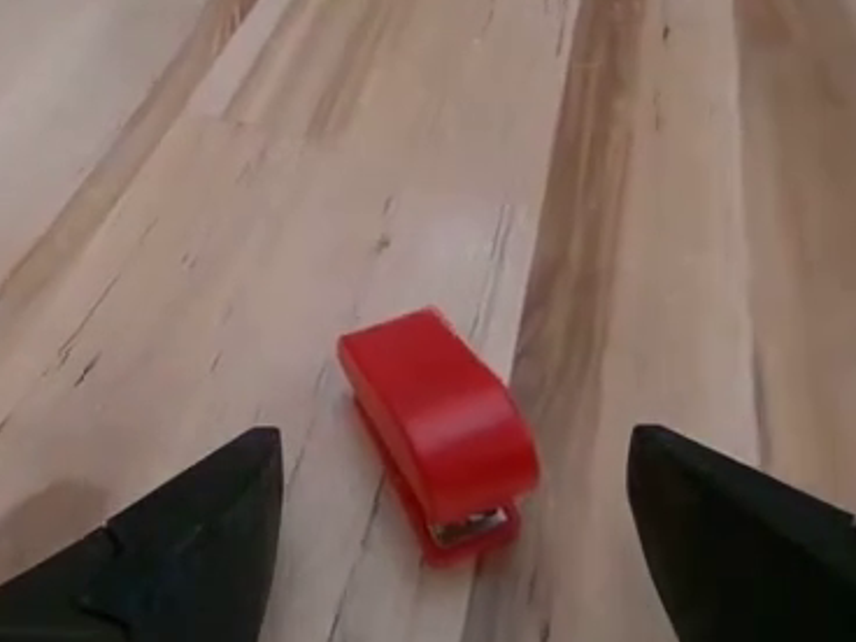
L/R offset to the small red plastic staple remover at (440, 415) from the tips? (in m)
left by 0.003
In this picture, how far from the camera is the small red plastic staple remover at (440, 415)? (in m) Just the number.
0.105
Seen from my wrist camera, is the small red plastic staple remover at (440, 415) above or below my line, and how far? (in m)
up by 0.007
